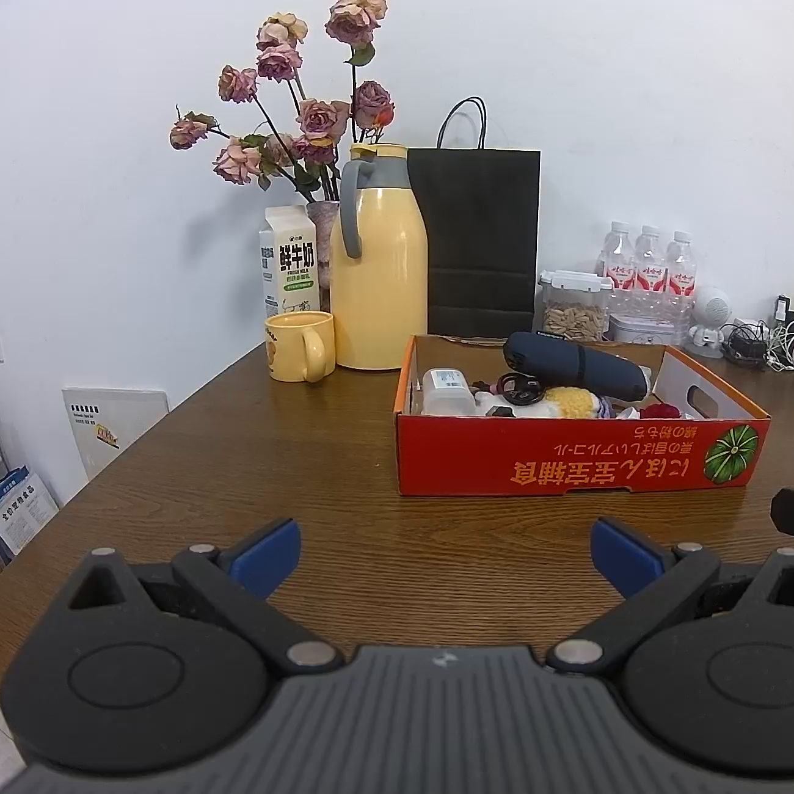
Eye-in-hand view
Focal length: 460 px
What is the direct line distance between the white bottle @ (681, 265) and the yellow thermos jug @ (380, 254)? In inches, please. Roughly is fine. Digits only. -> 22
10 inches of clearance, enough for the yellow thermos jug? -> yes
Which lies at a shorter distance from the camera: the yellow thermos jug or the white bottle @ (681, 265)? -> yellow thermos jug
